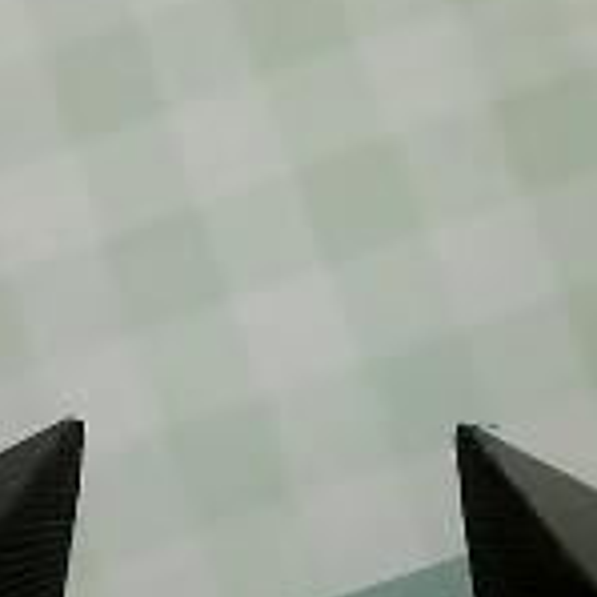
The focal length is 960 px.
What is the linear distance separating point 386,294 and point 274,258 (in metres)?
0.044

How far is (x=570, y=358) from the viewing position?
35.5cm

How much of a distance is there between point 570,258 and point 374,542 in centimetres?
12.8

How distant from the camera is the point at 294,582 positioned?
351 mm

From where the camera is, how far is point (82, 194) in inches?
14.61

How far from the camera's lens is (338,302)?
362 mm

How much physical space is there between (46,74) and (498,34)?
6.93 inches

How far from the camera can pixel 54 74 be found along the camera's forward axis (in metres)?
0.377

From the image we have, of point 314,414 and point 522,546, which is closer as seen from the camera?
point 522,546

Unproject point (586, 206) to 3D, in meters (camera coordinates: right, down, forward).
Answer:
(0.107, -0.034, 0.361)

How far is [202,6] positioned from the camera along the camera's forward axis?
1.236ft

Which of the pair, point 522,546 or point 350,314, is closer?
point 522,546

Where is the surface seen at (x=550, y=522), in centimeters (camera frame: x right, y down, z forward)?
(2.4, 2.1, 9.0)

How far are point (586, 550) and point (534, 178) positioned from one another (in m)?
0.294

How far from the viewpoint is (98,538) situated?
356 mm

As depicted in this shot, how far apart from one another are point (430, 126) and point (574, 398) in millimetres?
115

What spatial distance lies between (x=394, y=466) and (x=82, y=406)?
11.9 centimetres

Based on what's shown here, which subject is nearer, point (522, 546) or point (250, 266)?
point (522, 546)

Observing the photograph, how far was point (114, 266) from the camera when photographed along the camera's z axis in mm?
367

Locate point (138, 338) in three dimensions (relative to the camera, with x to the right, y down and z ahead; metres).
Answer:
(-0.061, 0.015, 0.364)

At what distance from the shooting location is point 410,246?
14.28 inches
